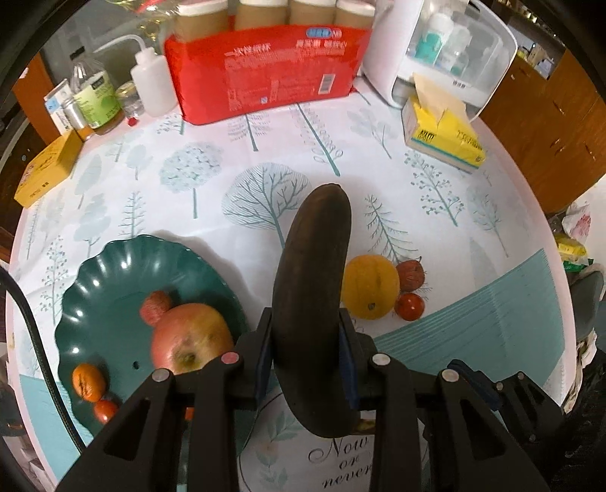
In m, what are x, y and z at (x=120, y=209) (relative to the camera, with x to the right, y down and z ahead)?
(-0.226, -0.059, 0.223)

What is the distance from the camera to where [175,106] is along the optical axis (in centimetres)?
29.9

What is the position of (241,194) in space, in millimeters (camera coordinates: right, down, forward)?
(-65, -68, 241)

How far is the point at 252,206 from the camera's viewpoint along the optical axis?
0.238 m

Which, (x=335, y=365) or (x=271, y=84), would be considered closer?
(x=335, y=365)

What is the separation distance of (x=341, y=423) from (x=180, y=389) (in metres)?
0.079

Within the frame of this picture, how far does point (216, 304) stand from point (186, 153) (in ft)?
0.688

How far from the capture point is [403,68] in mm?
247

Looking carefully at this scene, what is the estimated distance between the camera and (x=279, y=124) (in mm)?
289

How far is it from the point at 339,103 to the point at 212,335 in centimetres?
37.7

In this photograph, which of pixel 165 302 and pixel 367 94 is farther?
pixel 367 94

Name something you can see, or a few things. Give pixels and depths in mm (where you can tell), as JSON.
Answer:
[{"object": "shiny small tomato", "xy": [105, 411]}, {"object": "yellow tissue box", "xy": [443, 136], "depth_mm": 259}, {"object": "large red-yellow apple", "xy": [191, 339], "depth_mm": 131}, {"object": "rough-skinned reddish lychee-like fruit", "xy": [155, 307], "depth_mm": 161}, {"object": "plate", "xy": [114, 265], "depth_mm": 182}, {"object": "shiny red plastic pack", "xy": [265, 72], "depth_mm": 228}]

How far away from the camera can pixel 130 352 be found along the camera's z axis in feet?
0.544

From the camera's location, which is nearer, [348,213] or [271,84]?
[348,213]

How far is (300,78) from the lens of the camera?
0.260m

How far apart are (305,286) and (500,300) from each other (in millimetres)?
299

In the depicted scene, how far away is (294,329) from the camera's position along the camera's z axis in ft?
0.315

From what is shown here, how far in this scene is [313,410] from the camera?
0.092m
